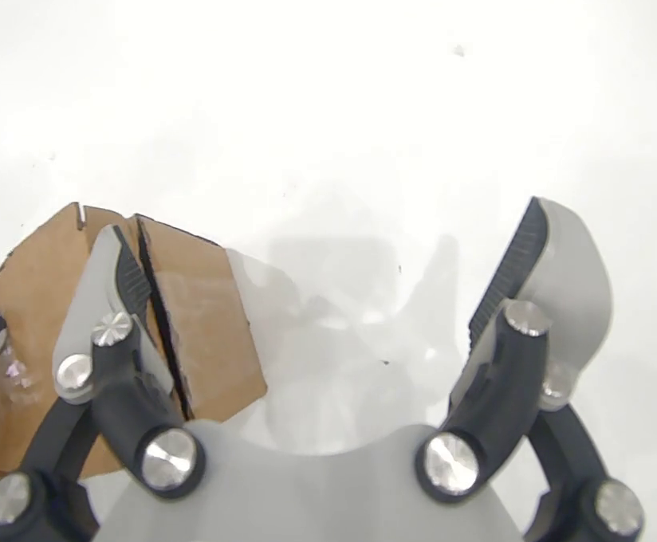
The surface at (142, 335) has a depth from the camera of 3.4 in.
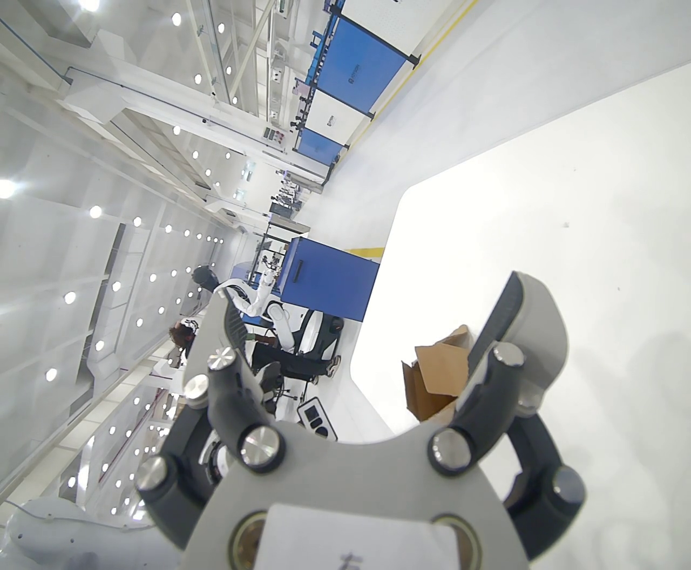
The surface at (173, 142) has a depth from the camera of 181.0 in.
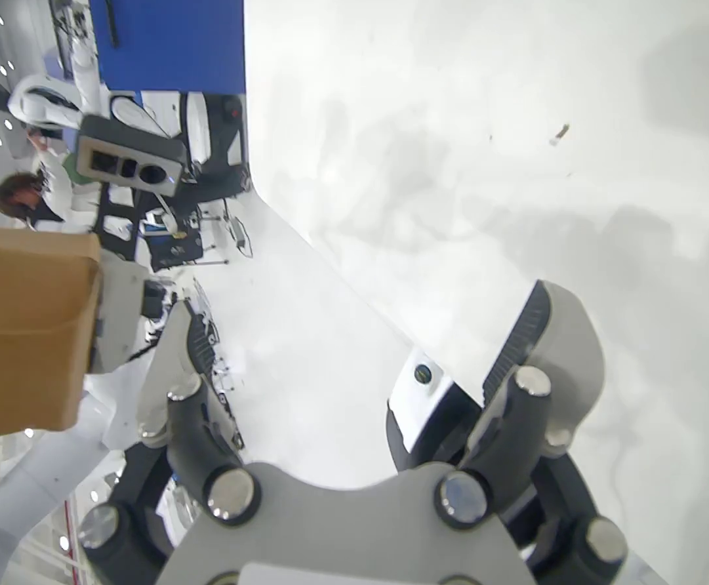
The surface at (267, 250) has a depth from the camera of 98.1 in.
